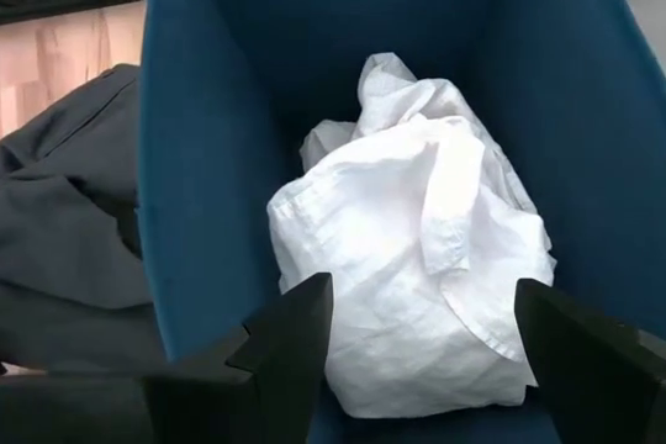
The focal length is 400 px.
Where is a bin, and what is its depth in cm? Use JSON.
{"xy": [254, 62], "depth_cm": 35.0}
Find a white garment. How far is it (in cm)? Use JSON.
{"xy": [405, 216], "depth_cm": 28.9}
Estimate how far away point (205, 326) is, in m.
0.206
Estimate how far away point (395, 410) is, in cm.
33.7
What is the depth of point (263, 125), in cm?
36.8
